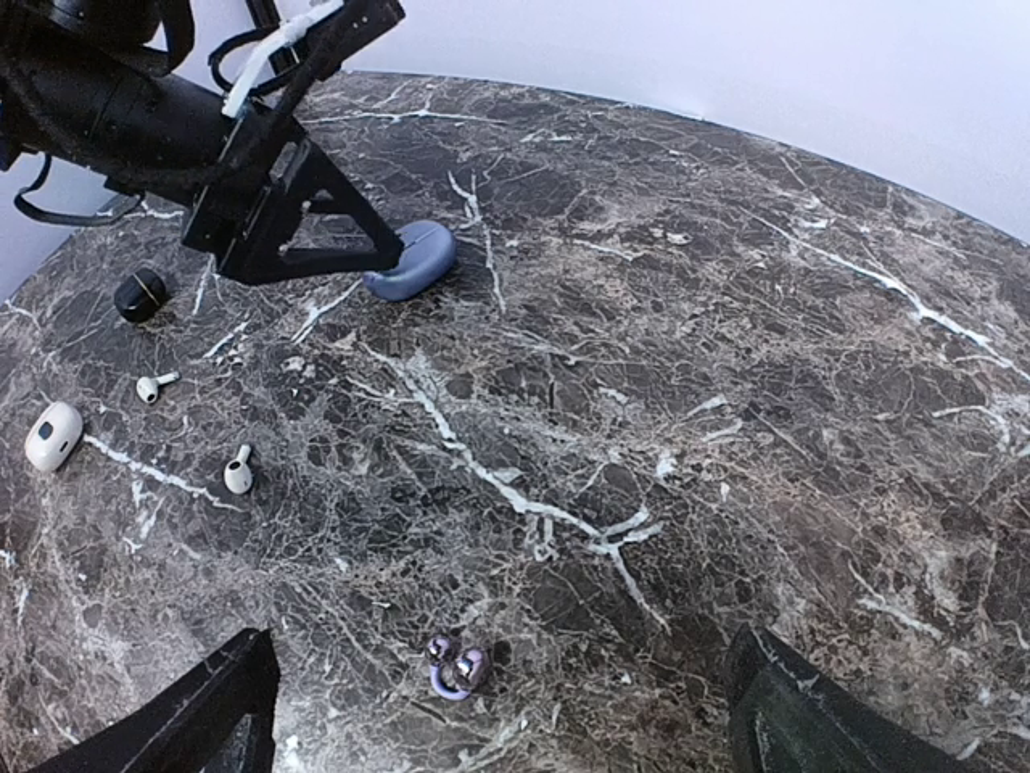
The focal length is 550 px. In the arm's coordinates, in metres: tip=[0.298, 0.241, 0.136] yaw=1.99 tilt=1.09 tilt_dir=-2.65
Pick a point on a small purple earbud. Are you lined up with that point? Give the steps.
Small purple earbud: at (464, 669)
Going straight down, the gripper lands at: (545, 707)
Offset right in the picture ≈ -0.031 m
Offset up in the picture ≈ 0.015 m
Picture right, in the arm's axes = (cos(yaw), sin(yaw)) = (cos(1.99), sin(1.99)) = (-0.407, 0.913)
Picture up, in the arm's axes = (-sin(yaw), cos(yaw)) = (-0.913, -0.407)
Move = offset right × picture right + offset up × picture up = -0.031 × (-0.407, 0.913) + 0.015 × (-0.913, -0.407) = (-0.001, -0.034) m
Goal = tip + move = (0.298, 0.241) + (-0.001, -0.034) = (0.297, 0.207) m
Length of the move = √((-0.001)² + (-0.034)²) = 0.034 m
Lined up (within 0.02 m)? 0.034 ≥ 0.02, so no
